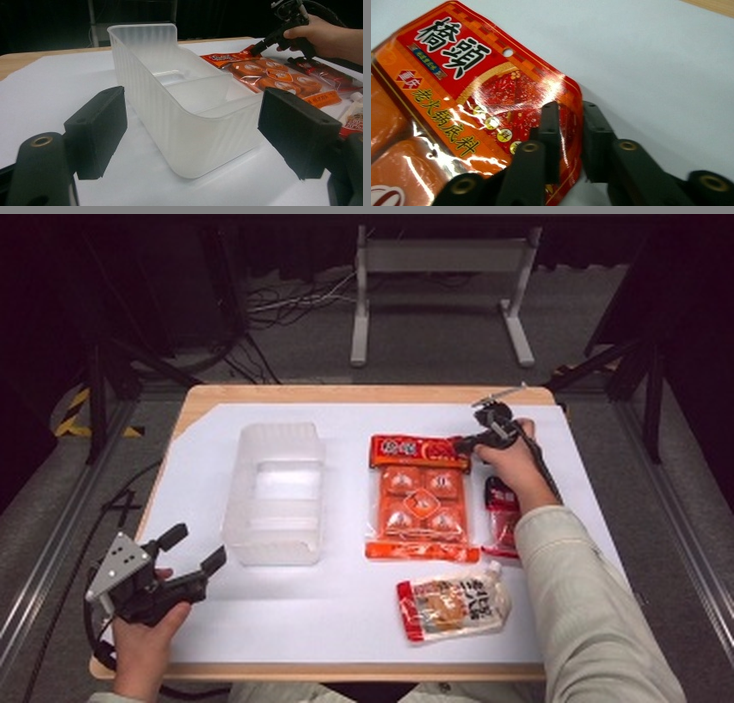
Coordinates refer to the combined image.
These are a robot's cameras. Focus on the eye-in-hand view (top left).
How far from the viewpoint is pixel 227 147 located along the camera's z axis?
17.0 centimetres

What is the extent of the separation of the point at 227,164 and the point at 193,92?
0.315ft

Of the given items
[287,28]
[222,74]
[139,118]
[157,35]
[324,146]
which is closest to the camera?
[324,146]

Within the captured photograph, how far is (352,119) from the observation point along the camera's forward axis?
0.970ft

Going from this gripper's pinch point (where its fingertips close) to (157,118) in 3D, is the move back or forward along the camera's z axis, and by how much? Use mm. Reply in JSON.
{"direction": "forward", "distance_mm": 73}

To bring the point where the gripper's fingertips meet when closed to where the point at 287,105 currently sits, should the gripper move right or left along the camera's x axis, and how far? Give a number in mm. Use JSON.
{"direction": "right", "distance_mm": 44}

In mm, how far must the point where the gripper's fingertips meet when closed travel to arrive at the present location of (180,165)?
90

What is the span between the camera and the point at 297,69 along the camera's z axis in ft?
1.462

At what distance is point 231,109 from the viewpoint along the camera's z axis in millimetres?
209

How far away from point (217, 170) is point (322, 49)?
1.320ft

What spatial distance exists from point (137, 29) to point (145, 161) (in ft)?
0.672

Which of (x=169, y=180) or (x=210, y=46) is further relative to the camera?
(x=210, y=46)

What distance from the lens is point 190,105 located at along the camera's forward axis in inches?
10.13

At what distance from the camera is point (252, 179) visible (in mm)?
198

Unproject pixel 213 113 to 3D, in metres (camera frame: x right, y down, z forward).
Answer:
(0.034, 0.010, 0.194)

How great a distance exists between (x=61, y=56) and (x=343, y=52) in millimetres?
590

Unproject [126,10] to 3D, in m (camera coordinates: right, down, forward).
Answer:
(-0.550, -0.919, 1.842)

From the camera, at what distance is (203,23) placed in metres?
2.621

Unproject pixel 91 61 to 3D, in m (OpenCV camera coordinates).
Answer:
(-0.183, -0.085, 0.376)

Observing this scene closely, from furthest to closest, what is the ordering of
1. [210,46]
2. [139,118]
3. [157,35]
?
[210,46] > [157,35] > [139,118]

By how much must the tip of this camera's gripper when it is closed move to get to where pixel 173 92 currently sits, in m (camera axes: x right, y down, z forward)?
(-0.015, -0.008, 0.123)

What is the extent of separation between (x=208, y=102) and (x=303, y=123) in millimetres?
194

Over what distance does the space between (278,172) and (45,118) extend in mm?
289

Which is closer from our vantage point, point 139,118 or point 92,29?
point 139,118

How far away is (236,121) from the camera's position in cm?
14.4

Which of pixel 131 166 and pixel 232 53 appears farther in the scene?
pixel 232 53

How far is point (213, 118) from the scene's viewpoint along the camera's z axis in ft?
0.417
